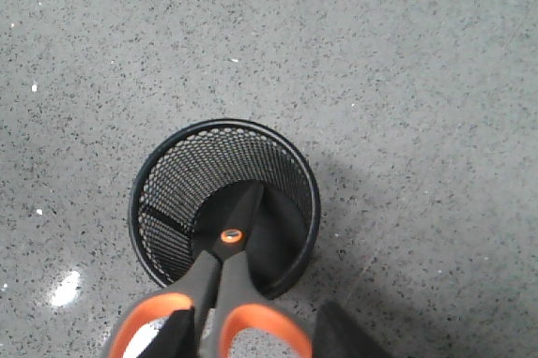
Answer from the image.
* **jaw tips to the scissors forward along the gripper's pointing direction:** 0.03 metres.
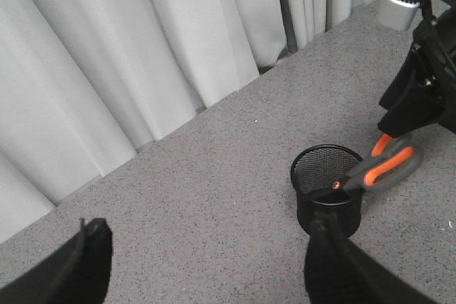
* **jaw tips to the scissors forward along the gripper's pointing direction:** 0.27 metres.
